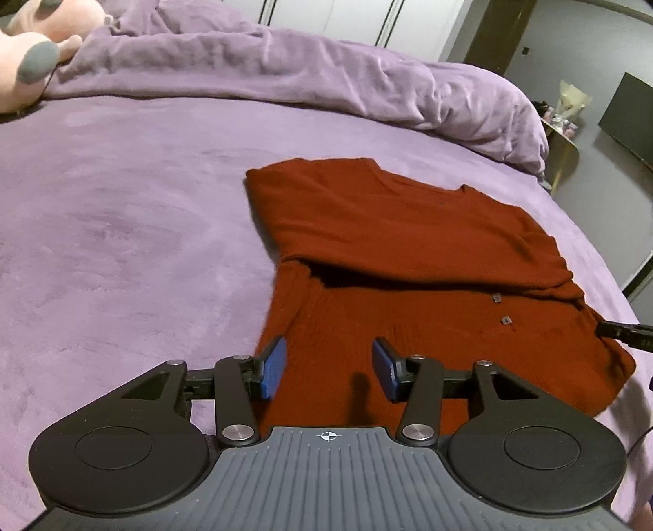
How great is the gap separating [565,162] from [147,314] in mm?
2649

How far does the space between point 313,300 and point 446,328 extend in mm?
110

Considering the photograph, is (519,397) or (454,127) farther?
(454,127)

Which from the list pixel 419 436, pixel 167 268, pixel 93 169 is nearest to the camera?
pixel 419 436

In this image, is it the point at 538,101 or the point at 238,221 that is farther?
the point at 538,101

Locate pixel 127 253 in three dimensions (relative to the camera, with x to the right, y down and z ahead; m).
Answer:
(-0.163, -0.014, 0.210)

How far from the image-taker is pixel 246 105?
20.02 inches

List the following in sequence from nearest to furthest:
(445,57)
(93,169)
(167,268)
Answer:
(167,268)
(93,169)
(445,57)

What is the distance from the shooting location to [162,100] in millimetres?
459

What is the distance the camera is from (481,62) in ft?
8.742

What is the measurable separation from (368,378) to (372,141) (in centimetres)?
45.5

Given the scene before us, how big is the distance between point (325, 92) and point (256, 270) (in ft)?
1.637

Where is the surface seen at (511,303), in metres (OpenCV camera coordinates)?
(0.200, 0.035, 0.287)

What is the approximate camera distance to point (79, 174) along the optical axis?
256mm

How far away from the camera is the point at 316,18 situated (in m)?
1.511

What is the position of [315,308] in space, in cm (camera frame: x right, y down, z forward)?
(-0.8, 2.6, 21.5)

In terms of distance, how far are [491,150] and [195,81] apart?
29.64 inches

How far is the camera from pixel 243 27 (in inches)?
26.09

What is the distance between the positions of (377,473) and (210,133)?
17.89 inches

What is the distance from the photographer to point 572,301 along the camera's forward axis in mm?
329

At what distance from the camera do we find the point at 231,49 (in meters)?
0.496

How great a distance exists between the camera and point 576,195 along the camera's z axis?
1.647 m

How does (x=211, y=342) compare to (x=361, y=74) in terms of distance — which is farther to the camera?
(x=361, y=74)
